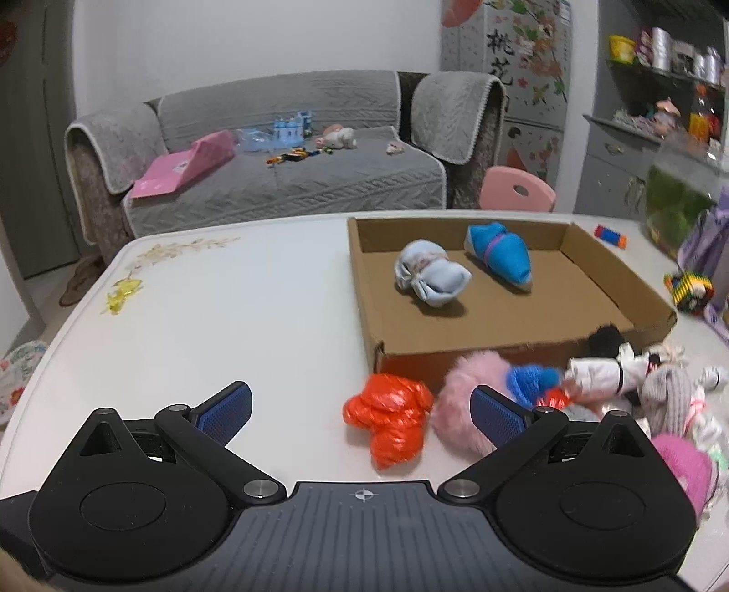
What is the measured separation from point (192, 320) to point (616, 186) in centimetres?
152.4

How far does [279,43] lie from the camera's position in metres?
1.25

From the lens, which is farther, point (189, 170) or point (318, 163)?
point (318, 163)

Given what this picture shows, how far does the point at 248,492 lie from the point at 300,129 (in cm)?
151.9

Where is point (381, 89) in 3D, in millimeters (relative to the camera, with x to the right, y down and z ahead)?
(82, -1042, 1373)

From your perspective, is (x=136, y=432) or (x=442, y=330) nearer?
(x=136, y=432)

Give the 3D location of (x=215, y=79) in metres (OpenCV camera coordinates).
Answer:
(-0.735, -1.138, 1.283)

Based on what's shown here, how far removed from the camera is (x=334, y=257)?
16.39 inches

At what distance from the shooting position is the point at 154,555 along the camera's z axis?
3.6 cm

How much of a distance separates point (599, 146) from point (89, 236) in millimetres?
2159

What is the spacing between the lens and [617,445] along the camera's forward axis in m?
0.07

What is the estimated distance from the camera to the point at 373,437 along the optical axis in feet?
0.66

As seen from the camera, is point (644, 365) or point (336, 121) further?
point (336, 121)

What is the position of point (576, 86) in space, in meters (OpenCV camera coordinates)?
(0.985, -1.041, 1.096)

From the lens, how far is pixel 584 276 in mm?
387

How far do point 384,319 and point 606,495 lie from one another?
268mm

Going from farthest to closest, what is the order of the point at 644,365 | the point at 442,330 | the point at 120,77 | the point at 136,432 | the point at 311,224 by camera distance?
the point at 120,77 → the point at 311,224 → the point at 442,330 → the point at 644,365 → the point at 136,432

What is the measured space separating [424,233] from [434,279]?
0.412 ft

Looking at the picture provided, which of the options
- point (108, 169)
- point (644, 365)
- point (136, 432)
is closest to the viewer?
point (136, 432)

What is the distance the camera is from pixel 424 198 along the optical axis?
1150 millimetres

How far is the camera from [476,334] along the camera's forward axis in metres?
0.30

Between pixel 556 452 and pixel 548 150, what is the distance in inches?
66.68

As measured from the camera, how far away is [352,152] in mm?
1196
